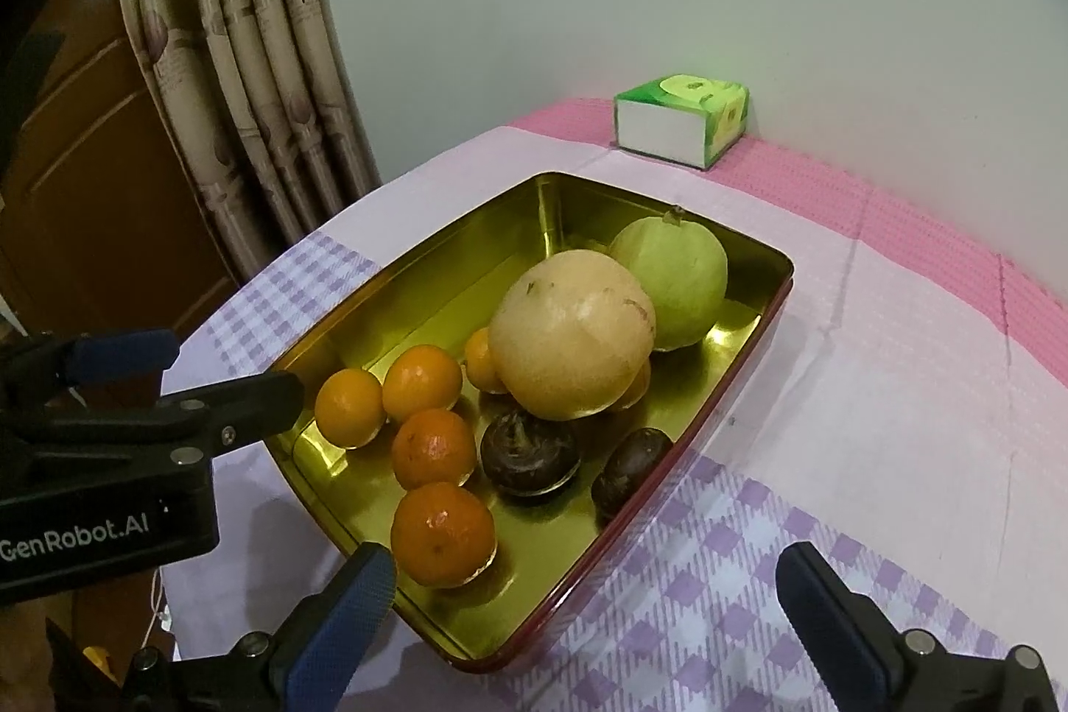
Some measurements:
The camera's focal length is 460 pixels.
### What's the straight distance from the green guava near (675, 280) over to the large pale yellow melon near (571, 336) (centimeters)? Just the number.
7.1

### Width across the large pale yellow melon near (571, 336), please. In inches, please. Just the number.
2.4

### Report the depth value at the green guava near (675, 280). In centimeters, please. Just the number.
19.4

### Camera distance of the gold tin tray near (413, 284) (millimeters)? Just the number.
236

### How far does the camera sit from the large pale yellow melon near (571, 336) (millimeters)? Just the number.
150

